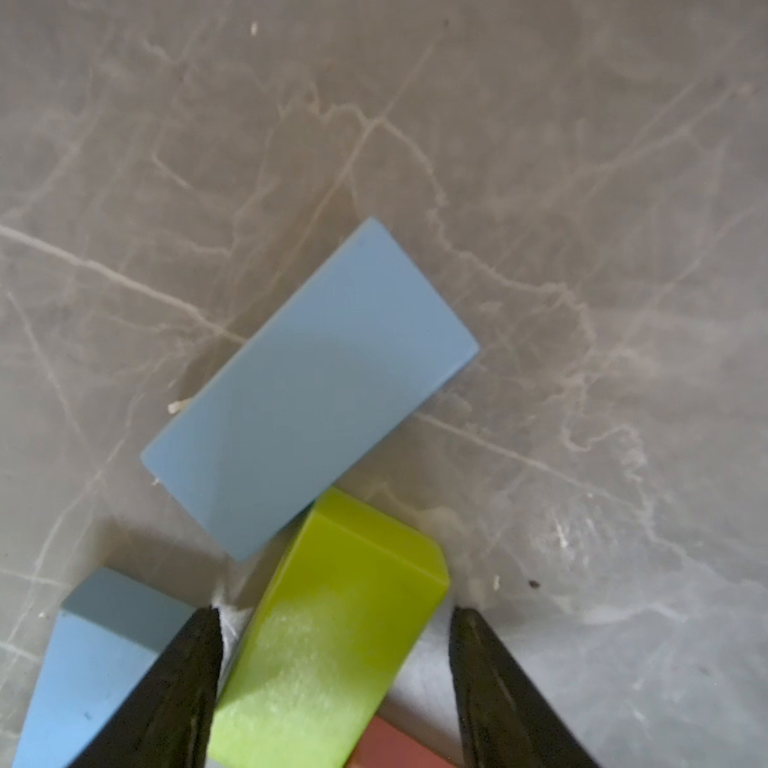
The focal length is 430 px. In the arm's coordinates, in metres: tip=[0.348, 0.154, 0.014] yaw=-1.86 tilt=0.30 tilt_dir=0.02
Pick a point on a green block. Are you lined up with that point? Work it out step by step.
Green block: at (359, 585)
Where the gripper would land: (329, 633)
Offset right in the picture ≈ 0.006 m
Offset up in the picture ≈ 0.018 m
Picture right, in the arm's axes = (cos(yaw), sin(yaw)) = (cos(-1.86), sin(-1.86)) = (-0.285, -0.958)
Picture up, in the arm's axes = (-sin(yaw), cos(yaw)) = (0.958, -0.285)
Move = offset right × picture right + offset up × picture up = 0.006 × (-0.285, -0.958) + 0.018 × (0.958, -0.285) = (0.016, -0.011) m
New position = tip + move = (0.348, 0.154) + (0.016, -0.011) = (0.364, 0.143) m
Distance to move = √(0.016² + (-0.011)²) = 0.019 m
Lined up (within 0.02 m)? 0.019 < 0.02, so yes
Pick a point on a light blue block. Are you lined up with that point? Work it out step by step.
Light blue block: at (363, 345)
Where the gripper would land: (329, 633)
Offset right in the picture ≈ 0.006 m
Offset up in the picture ≈ 0.060 m
Picture right, in the arm's axes = (cos(yaw), sin(yaw)) = (cos(-1.86), sin(-1.86)) = (-0.285, -0.958)
Picture up, in the arm's axes = (-sin(yaw), cos(yaw)) = (0.958, -0.285)
Move = offset right × picture right + offset up × picture up = 0.006 × (-0.285, -0.958) + 0.060 × (0.958, -0.285) = (0.056, -0.023) m
New position = tip + move = (0.348, 0.154) + (0.056, -0.023) = (0.404, 0.131) m
Distance to move = √(0.056² + (-0.023)²) = 0.061 m
Lined up (within 0.02 m)? 0.061 ≥ 0.02, so no
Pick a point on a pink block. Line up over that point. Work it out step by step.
Pink block: at (397, 742)
Where the gripper would land: (329, 633)
Offset right in the picture ≈ 0.016 m
Offset up in the picture ≈ -0.028 m
Picture right, in the arm's axes = (cos(yaw), sin(yaw)) = (cos(-1.86), sin(-1.86)) = (-0.285, -0.958)
Picture up, in the arm's axes = (-sin(yaw), cos(yaw)) = (0.958, -0.285)
Move = offset right × picture right + offset up × picture up = 0.016 × (-0.285, -0.958) + (-0.028) × (0.958, -0.285) = (-0.031, -0.007) m
New position = tip + move = (0.348, 0.154) + (-0.031, -0.007) = (0.317, 0.147) m
Distance to move = √((-0.031)² + (-0.007)²) = 0.032 m
Lined up before the move (within 0.02 m)? 0.032 ≥ 0.02, so no
